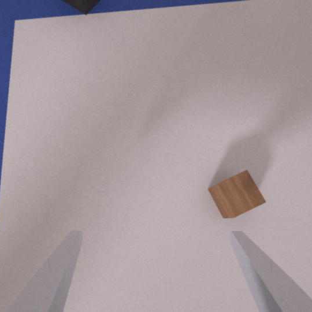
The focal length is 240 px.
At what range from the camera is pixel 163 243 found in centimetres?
20.1

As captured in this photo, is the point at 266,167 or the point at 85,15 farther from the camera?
the point at 85,15

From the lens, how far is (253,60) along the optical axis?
0.25 meters

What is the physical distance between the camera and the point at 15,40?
250 millimetres

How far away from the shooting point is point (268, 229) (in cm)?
20.7

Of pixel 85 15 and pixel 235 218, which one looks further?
pixel 85 15

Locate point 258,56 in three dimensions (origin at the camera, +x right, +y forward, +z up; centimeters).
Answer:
(10.1, 25.0, 9.8)

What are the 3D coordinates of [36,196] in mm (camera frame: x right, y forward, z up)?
(-105, 208, -36)

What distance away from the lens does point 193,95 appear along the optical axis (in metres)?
0.24

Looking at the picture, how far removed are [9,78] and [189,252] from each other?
0.24 m

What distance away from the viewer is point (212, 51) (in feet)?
0.82

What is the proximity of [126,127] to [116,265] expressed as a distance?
11.9 centimetres

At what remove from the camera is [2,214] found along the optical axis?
0.667 feet

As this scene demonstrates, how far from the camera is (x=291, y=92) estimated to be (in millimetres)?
240

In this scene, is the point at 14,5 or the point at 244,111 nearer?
the point at 244,111

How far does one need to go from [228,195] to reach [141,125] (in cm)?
9.8
